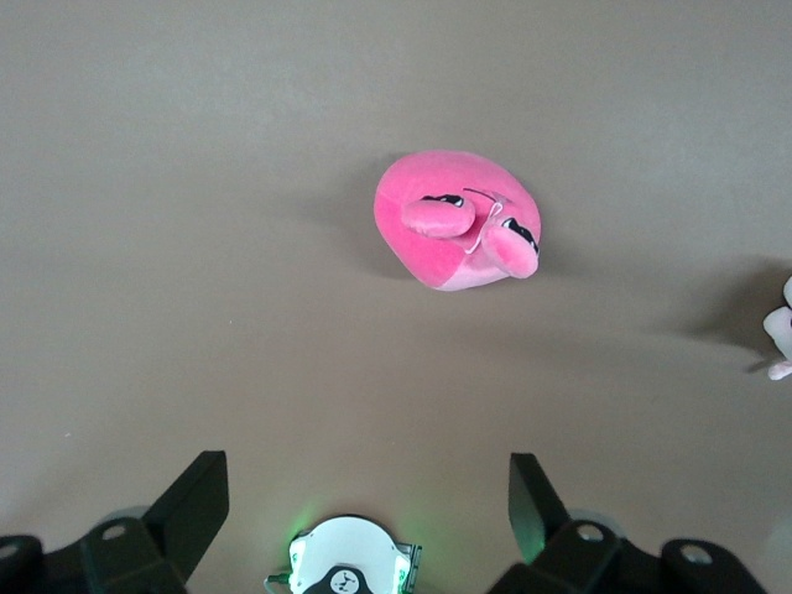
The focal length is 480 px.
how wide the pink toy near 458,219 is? 172 mm
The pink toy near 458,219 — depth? 391 mm
